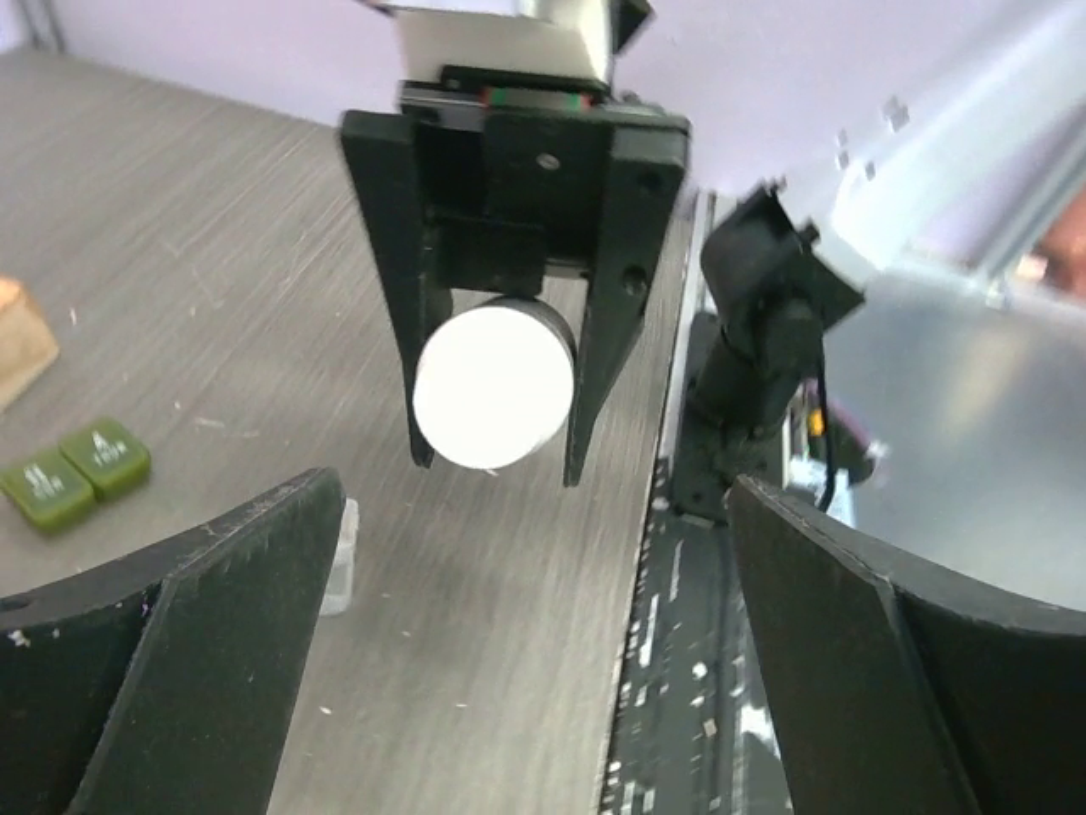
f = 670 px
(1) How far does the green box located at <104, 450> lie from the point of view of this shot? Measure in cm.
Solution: 34.2
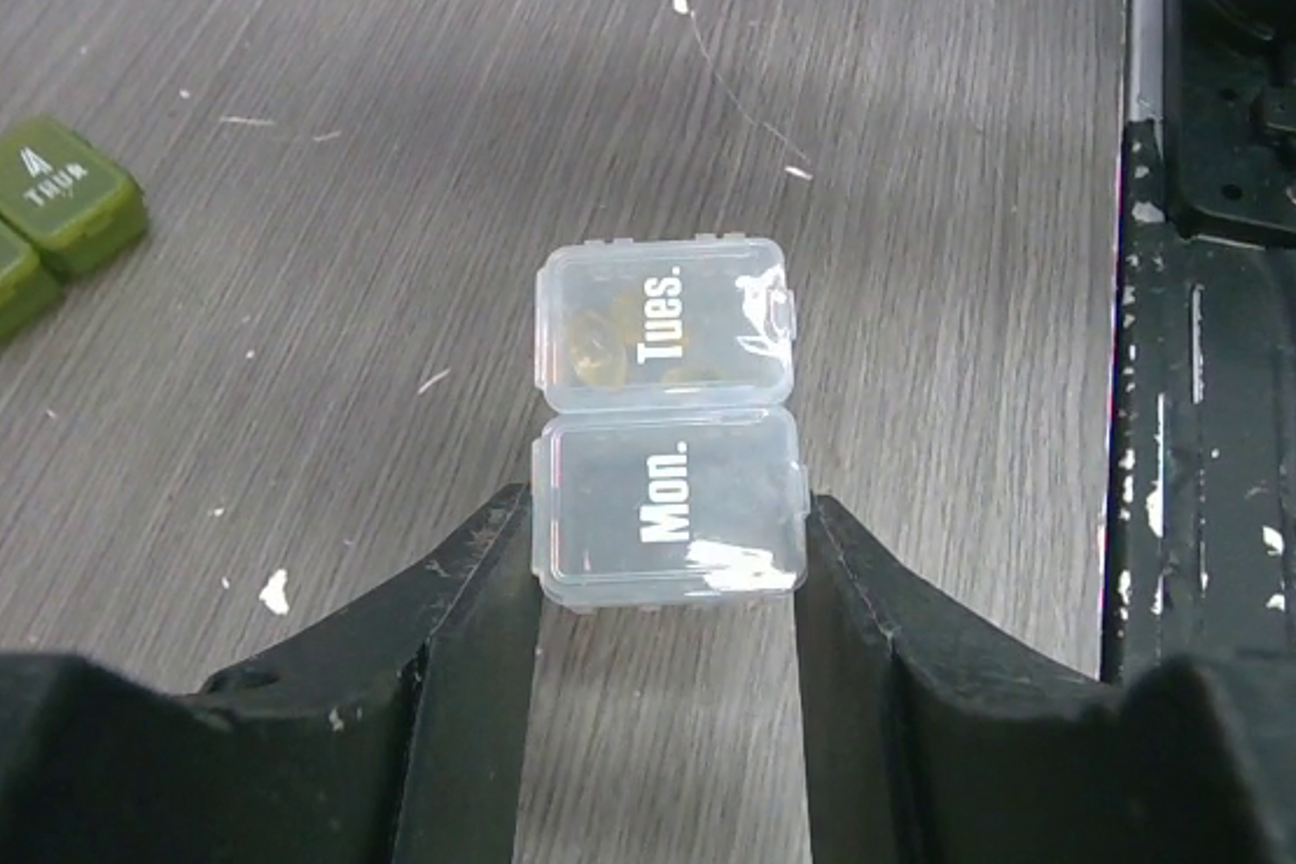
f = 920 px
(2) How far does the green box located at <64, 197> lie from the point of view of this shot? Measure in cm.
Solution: 23.5
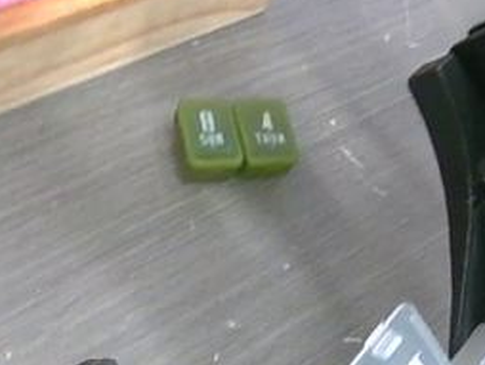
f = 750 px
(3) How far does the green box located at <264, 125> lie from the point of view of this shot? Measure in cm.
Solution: 38.7
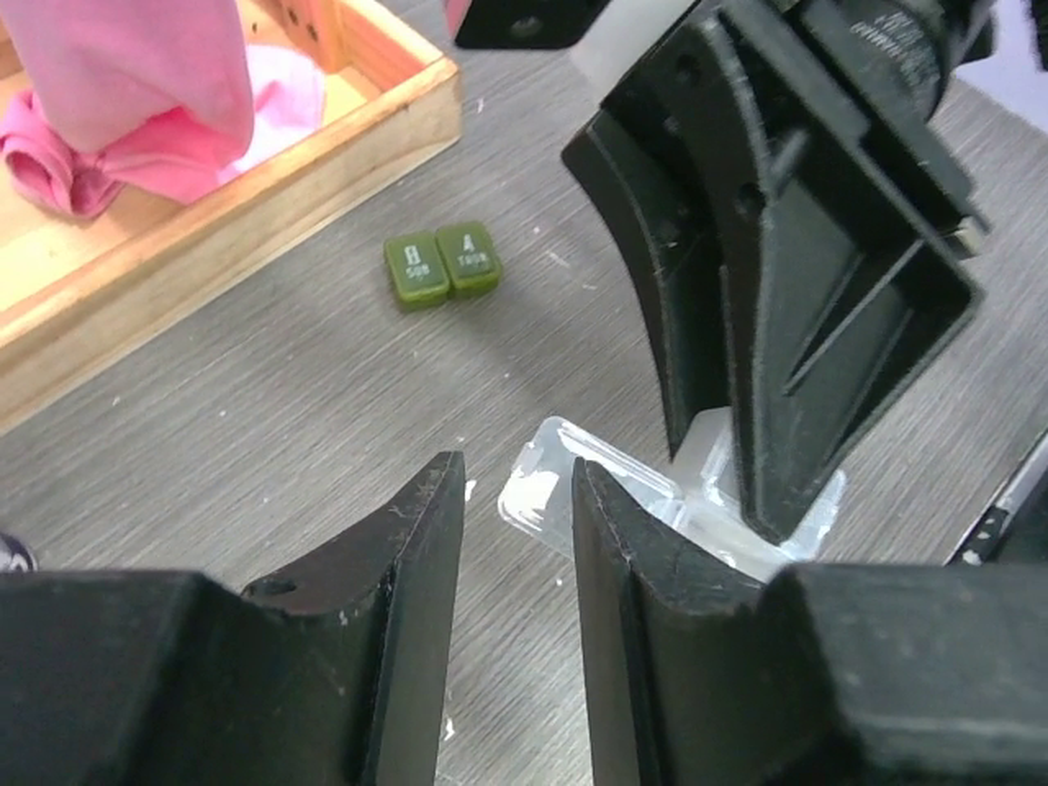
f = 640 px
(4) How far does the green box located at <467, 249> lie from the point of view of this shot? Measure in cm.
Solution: 35.3
